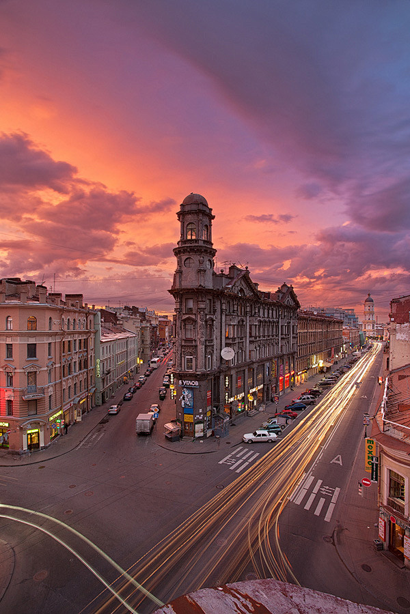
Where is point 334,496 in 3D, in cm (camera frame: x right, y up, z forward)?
(1121, -1642, 2684)

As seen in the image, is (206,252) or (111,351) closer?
(206,252)

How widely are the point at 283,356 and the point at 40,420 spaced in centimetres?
5036

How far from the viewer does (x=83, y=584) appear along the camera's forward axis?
1695cm

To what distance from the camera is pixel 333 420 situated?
50.0 meters

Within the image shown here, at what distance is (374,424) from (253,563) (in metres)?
12.2

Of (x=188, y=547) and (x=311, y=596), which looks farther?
(x=188, y=547)

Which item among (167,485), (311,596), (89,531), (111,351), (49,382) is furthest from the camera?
(111,351)

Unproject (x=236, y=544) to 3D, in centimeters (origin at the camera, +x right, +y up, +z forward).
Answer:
(204, -1562, 2033)

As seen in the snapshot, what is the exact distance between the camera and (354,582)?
1716cm

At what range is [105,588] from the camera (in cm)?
1667

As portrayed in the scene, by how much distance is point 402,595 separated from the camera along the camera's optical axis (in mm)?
16172

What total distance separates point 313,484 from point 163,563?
54.1 feet

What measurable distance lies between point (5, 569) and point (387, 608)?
2113cm

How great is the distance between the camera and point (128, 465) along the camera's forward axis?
33.1 meters

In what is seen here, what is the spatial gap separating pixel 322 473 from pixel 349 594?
1560 centimetres

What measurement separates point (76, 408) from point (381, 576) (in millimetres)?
43962

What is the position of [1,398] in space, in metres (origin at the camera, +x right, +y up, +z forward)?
(-23.86, -10.71, 36.38)

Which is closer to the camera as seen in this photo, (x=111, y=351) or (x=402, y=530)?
(x=402, y=530)

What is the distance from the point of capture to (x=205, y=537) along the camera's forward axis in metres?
21.0

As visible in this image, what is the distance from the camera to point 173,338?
45469 mm

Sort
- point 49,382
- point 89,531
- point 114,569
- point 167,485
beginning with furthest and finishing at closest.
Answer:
point 49,382 > point 167,485 > point 89,531 > point 114,569

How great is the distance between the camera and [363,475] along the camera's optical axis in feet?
101
